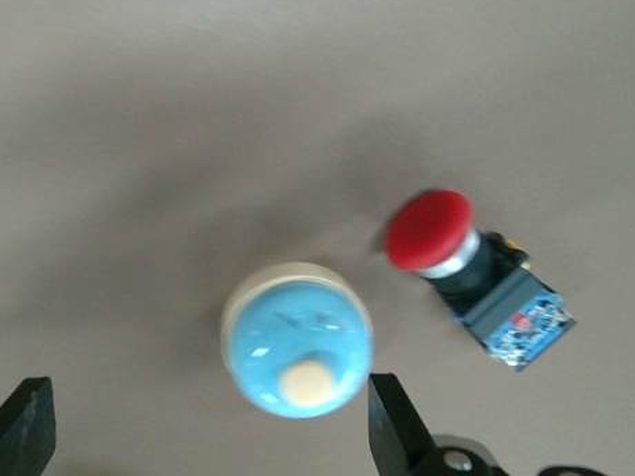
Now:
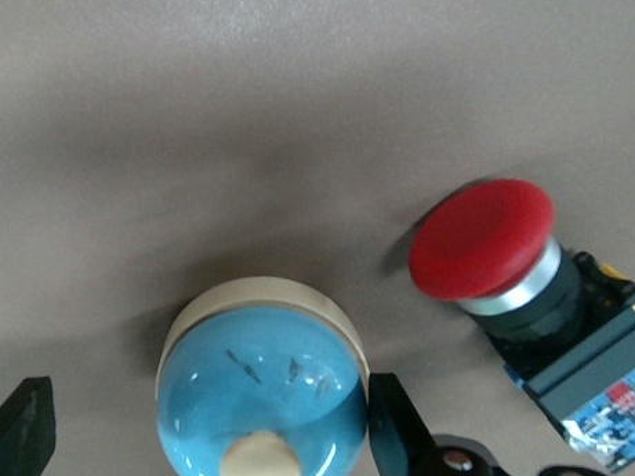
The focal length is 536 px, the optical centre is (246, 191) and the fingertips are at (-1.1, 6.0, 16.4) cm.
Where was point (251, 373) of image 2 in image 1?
[293, 324]
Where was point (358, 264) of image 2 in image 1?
[350, 250]
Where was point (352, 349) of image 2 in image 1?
[354, 305]
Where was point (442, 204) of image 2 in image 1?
[402, 207]
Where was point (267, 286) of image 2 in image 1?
[292, 268]
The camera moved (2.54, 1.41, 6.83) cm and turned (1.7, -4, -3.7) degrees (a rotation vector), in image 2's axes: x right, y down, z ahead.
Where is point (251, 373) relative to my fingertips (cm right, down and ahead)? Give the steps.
Same point in image 1: (293, 324)
Lens distortion: small
With the camera's turn undone = (293, 324) rotated by (-1.7, 4, 3.7) degrees = (322, 346)
Shift in x = 322 − 251 = 71 px
Pixels from centre = 322 − 246 = 76 px
Depth = (focal length × move right − pixels from centre × move ahead) / shift = (536 × 2.54 − 76 × 6.83) / 71 = (1361.44 − 519.08) / 71 = 842.36 / 71 = 11.9 cm
Right of the camera = (x − centre x) × depth / focal length = (251 − 246) × 11.9 / 536 = 0.1 cm
Down from the camera = (y − centre y) × depth / focal length = (373 − 191) × 11.9 / 536 = 4.0 cm
From the fingertips = (right, down, depth) − fingertips = (0.1, 4.0, 11.9) − (-1.1, 6.0, 16.4) = (1.2, -2.0, -4.5) cm
Between the fingers? no
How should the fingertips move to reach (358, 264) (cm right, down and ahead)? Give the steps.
Same point in image 1: (350, 250)
Lens distortion: small
With the camera's turn undone = (350, 250) rotated by (-1.7, 4, 3.7) degrees = (385, 275)
Shift in x = 385 − 358 = 27 px
Pixels from centre = 385 − 246 = 139 px
Depth = (focal length × move right − pixels from centre × move ahead) / shift = (536 × 2.54 − 139 × 6.83) / 27 = (1361.44 − 949.37) / 27 = 412.07 / 27 = 15.3 cm
Right of the camera = (x − centre x) × depth / focal length = (358 − 246) × 15.3 / 536 = 3.2 cm
Down from the camera = (y − centre y) × depth / focal length = (264 − 191) × 15.3 / 536 = 2.1 cm
From the fingertips = (right, down, depth) − fingertips = (3.2, 2.1, 15.3) − (-1.1, 6.0, 16.4) = (4.3, -3.9, -1.1) cm
Between the fingers? no
